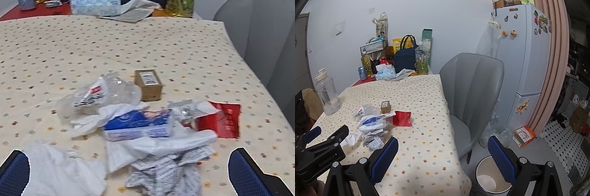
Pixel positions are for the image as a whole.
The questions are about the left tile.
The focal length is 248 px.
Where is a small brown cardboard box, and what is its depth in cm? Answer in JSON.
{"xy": [148, 84], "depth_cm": 34.1}
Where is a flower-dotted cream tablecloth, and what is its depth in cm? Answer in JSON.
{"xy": [31, 50], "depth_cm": 48.5}
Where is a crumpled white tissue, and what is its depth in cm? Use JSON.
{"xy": [63, 183], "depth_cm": 18.3}
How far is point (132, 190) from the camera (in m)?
0.23
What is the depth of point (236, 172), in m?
0.10
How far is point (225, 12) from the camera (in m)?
0.73
